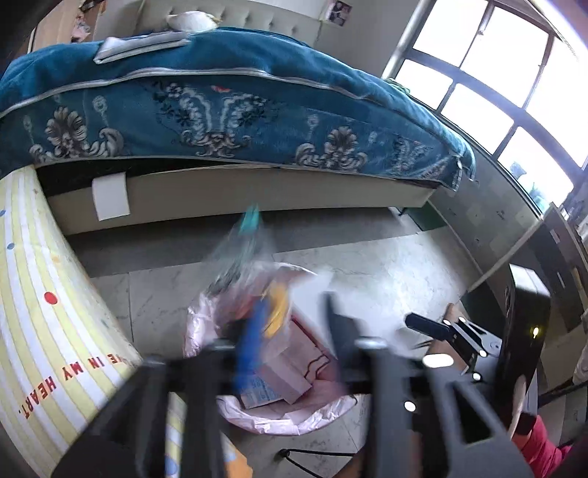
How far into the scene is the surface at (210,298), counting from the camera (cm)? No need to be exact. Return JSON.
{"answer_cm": 29}
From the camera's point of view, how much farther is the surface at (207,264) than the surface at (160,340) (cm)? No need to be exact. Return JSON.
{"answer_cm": 18}
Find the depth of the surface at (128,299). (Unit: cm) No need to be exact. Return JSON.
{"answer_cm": 47}
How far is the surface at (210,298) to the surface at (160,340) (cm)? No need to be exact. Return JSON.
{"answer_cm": 30}
